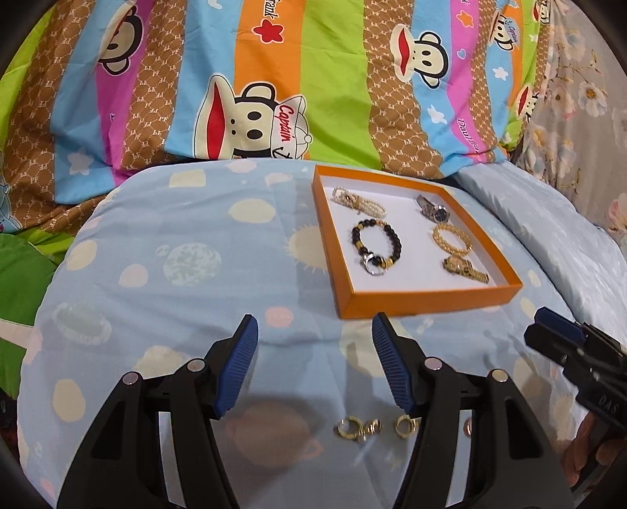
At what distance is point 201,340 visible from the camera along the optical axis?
0.139m

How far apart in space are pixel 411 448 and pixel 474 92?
2.941 ft

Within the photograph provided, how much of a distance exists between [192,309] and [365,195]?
25.5 centimetres

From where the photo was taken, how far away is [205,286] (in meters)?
0.170

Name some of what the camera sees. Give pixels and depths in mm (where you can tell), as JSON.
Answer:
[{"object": "black bead bracelet", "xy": [376, 245]}, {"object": "gold watch", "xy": [466, 268], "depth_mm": 222}, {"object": "orange tray", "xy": [427, 302], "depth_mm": 166}, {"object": "silver watch", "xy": [433, 210], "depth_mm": 296}, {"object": "pearl bracelet", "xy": [358, 202]}, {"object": "gold bangle", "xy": [450, 239]}]

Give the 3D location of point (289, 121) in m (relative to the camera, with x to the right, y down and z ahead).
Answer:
(-0.045, -0.249, 0.402)

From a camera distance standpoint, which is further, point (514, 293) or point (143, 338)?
point (514, 293)

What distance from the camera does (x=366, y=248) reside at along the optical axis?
22.2 cm

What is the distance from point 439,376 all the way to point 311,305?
118 millimetres

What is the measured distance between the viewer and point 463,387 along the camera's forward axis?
6.1 centimetres

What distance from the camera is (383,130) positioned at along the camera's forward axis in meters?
0.449

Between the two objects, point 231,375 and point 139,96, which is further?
point 139,96

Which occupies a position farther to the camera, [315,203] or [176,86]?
[176,86]

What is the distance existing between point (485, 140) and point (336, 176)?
0.593 metres

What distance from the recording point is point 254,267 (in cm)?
19.2

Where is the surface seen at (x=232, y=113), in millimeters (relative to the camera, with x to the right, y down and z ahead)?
(-135, -236, 338)

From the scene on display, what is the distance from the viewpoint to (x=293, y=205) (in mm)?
267

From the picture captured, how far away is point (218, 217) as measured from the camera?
0.231m
